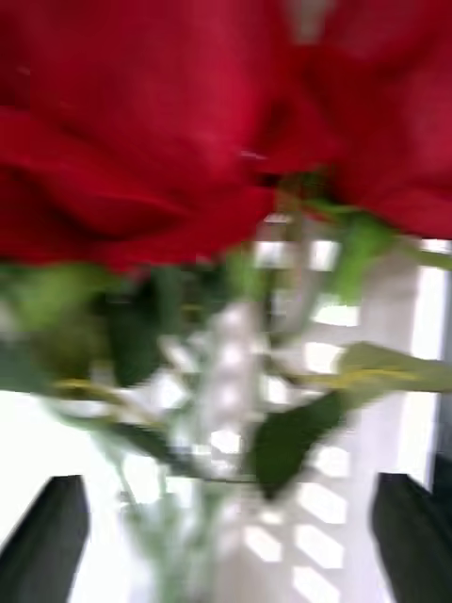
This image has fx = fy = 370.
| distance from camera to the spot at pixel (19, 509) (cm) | 16.5 |
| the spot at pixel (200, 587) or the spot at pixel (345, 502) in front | spot at pixel (345, 502) |
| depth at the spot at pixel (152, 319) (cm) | 16.5 |
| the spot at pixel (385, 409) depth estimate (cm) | 16.1 |
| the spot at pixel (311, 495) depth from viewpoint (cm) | 19.6 |
